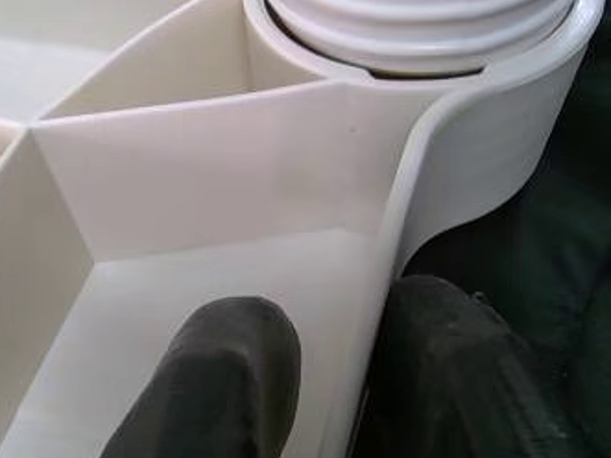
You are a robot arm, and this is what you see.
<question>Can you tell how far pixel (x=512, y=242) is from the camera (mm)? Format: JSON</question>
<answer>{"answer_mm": 122}</answer>
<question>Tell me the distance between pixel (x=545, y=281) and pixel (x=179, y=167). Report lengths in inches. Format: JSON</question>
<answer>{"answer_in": 2.4}</answer>
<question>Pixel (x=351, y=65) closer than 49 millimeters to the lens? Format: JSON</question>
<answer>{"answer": false}</answer>
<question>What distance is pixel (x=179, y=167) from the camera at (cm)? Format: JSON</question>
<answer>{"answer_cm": 12.7}</answer>
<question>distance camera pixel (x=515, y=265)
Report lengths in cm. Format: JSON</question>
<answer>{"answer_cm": 11.9}</answer>
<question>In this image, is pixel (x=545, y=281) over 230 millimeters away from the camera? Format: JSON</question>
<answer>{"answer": false}</answer>
